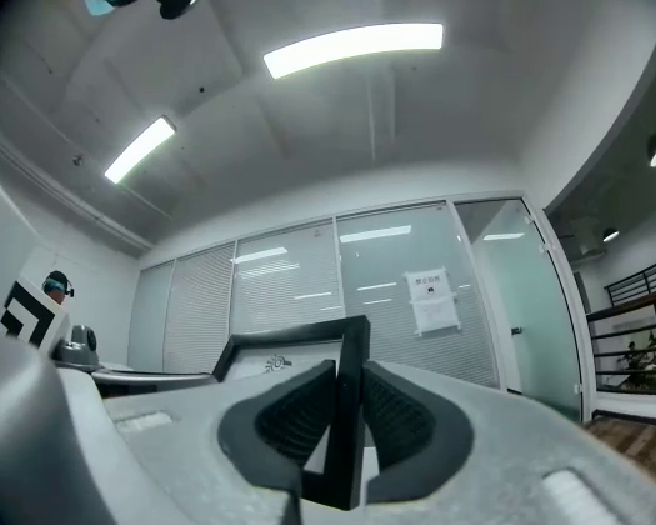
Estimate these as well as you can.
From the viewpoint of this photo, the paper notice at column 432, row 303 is 1.3 meters away.
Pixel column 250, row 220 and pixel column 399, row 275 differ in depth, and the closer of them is pixel column 399, row 275.
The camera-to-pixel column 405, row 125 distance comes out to 2.1 meters.
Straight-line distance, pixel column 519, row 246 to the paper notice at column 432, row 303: 1.3 meters.
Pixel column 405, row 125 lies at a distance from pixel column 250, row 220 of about 2.4 meters.
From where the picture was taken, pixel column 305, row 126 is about 2.1 meters away.
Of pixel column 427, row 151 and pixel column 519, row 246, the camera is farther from pixel column 427, row 151.
